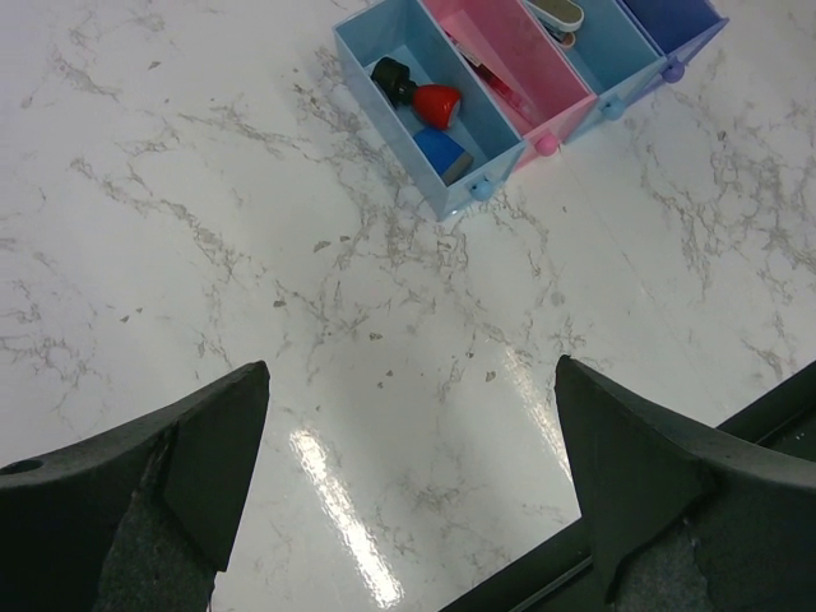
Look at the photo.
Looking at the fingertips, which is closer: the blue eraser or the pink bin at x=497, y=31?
The blue eraser
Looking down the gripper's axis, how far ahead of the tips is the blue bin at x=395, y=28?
39 centimetres
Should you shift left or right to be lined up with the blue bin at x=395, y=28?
Left
